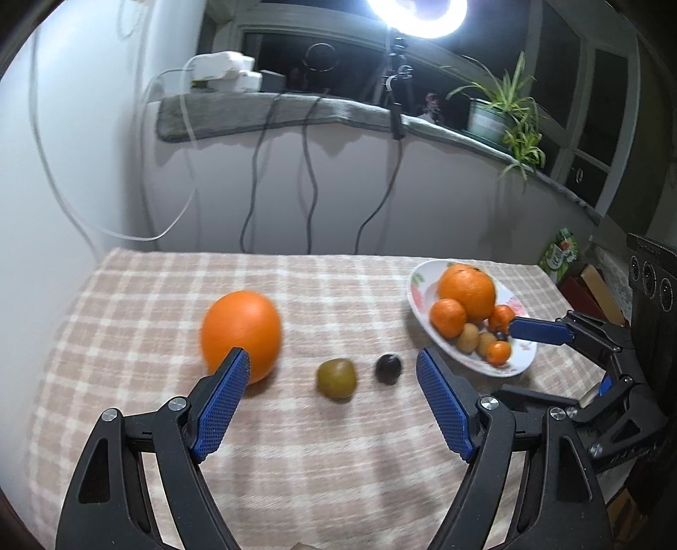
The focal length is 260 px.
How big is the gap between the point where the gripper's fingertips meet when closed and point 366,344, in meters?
0.123

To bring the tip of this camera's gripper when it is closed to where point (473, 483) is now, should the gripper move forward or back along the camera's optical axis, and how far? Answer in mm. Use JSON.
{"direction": "back", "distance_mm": 90}

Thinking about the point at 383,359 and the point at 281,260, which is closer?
the point at 383,359

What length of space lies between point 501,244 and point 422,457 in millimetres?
706

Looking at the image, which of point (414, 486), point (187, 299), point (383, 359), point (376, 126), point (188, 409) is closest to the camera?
point (188, 409)

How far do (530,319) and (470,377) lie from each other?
3.74 inches

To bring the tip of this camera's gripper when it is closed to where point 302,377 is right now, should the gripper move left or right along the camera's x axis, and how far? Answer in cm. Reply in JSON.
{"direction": "left", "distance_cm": 2.6}

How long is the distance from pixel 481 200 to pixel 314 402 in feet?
1.963

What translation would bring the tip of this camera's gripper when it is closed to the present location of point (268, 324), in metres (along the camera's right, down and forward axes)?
(-0.047, -0.003, 0.053)

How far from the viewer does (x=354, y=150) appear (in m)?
0.430

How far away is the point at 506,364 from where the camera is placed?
0.219 meters

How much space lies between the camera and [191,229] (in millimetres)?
463

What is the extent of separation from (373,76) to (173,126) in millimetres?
406

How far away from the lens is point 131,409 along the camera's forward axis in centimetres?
14.2

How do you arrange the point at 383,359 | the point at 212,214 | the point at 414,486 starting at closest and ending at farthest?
the point at 414,486 < the point at 383,359 < the point at 212,214

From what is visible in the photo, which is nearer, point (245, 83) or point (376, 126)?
point (245, 83)

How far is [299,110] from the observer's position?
0.357 meters

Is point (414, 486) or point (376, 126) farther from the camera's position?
point (376, 126)

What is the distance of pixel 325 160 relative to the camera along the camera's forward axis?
17.06 inches

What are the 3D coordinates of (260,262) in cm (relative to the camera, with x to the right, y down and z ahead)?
(-9.0, -2.3, 30.8)

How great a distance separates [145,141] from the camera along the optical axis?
32.1 cm

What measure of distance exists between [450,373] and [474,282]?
19.8 centimetres

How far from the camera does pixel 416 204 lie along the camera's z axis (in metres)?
0.530

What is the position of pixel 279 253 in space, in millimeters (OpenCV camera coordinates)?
(-115, -60, 547)

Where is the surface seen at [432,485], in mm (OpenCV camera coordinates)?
(76, 156, 142)

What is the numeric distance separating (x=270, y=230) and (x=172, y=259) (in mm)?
248

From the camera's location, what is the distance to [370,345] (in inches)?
9.69
